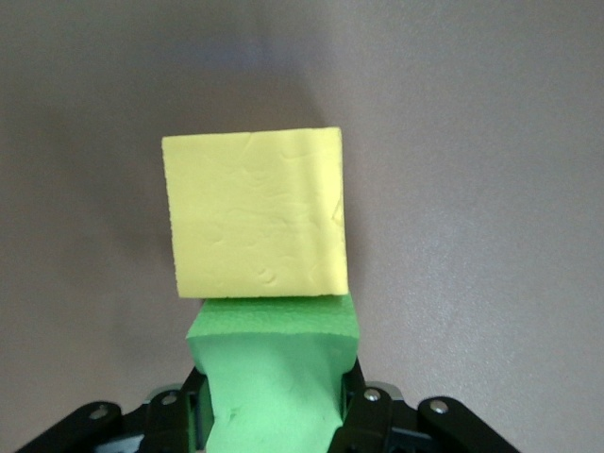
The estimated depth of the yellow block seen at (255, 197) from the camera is 12.6 cm.
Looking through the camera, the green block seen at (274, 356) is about 12.4 cm away.
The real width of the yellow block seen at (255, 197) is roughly 6.0 cm.
